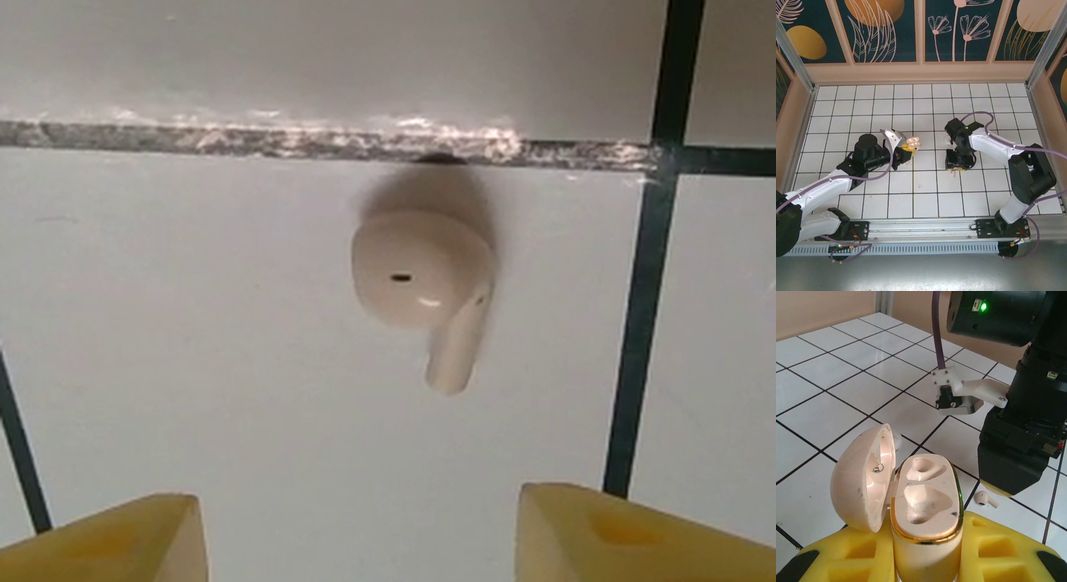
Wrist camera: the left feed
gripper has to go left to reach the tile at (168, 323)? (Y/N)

Y

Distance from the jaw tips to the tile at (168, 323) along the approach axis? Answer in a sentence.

Along where the gripper points, the separation between its tips and the tile at (168, 323) is 0.053 meters.

